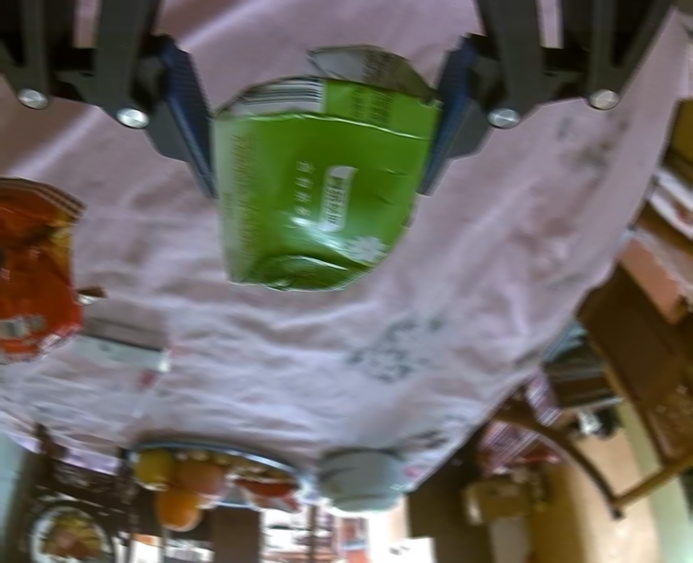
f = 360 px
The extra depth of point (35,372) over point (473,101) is 27.6 centimeters.
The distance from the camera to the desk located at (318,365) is 34.4 centimeters.
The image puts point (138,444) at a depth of 46.6 centimeters.
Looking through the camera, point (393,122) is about 8.7 centimeters away.
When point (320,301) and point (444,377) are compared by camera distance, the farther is point (444,377).
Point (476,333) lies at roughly 31.8 centimeters from the camera.
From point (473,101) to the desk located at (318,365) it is 30.1 centimeters.
